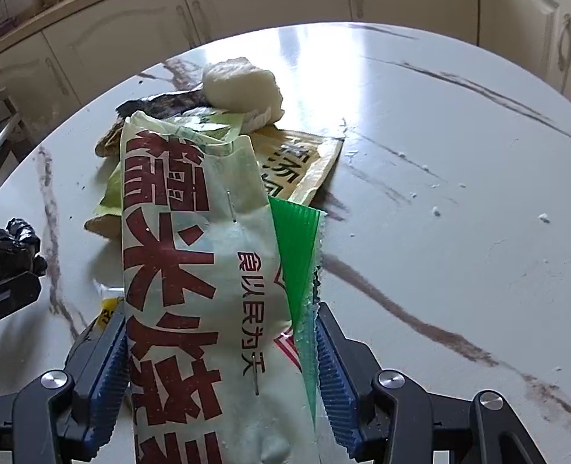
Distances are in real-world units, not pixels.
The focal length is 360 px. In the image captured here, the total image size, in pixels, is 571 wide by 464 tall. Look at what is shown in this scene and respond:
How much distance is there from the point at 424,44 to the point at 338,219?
26.2cm

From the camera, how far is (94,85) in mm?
908

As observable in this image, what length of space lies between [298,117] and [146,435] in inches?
9.59

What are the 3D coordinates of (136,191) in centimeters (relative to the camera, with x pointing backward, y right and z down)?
(-8.9, -3.9, -1.1)

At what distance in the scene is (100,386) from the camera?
0.217ft

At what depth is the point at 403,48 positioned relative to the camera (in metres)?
0.328

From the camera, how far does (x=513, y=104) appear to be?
0.246 m

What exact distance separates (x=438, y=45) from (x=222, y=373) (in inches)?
15.12

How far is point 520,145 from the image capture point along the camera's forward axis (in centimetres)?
21.5

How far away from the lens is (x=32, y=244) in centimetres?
15.4

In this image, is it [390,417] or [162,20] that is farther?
[162,20]

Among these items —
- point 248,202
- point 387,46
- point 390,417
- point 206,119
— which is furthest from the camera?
point 387,46

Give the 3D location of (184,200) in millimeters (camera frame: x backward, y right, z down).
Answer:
(-96, -28, -9)

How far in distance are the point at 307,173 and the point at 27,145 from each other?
1.069 meters

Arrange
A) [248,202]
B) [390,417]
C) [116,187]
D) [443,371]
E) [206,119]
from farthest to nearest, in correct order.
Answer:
1. [206,119]
2. [116,187]
3. [443,371]
4. [248,202]
5. [390,417]

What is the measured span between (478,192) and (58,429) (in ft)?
0.736

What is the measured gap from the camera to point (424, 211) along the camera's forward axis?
193 millimetres

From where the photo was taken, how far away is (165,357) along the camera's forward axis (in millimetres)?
77

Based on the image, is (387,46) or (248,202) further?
(387,46)

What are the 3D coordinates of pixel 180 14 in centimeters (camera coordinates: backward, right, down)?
(-80.3, -25.6, -57.9)

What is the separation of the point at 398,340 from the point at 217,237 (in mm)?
99

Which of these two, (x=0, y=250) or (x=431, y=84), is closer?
(x=0, y=250)

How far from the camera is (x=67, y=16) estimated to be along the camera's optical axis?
2.396ft
